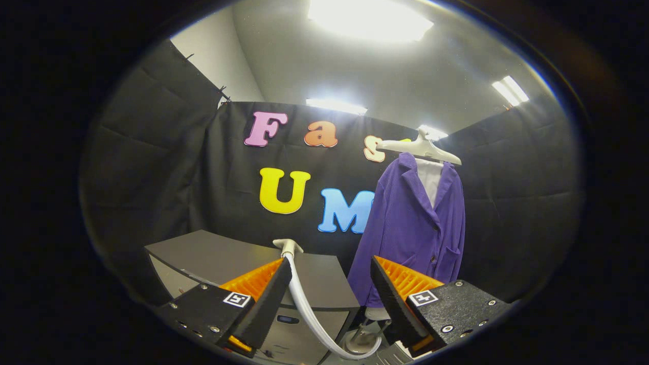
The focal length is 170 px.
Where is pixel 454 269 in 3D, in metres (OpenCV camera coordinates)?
(0.489, 0.369, 0.398)

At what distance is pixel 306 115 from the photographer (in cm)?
114.9

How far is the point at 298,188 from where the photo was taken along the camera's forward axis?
1.012 metres

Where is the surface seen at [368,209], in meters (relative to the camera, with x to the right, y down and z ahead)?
(0.286, 0.199, 1.050)

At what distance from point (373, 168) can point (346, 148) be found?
248 millimetres

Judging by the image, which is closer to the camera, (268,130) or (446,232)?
(446,232)

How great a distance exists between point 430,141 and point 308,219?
0.803m

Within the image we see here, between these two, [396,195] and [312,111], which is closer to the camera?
[396,195]

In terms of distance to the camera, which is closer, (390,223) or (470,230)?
(390,223)

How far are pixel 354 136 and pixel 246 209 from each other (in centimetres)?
92.9

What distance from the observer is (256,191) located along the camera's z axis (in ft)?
3.102

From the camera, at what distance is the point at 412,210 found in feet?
1.530

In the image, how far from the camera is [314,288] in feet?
0.954

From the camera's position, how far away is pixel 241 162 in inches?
37.77

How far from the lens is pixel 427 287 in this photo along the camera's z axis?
0.073 meters

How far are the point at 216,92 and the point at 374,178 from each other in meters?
1.485

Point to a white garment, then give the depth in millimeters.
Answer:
(430, 179), 501 millimeters

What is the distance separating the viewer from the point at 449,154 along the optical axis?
548 millimetres
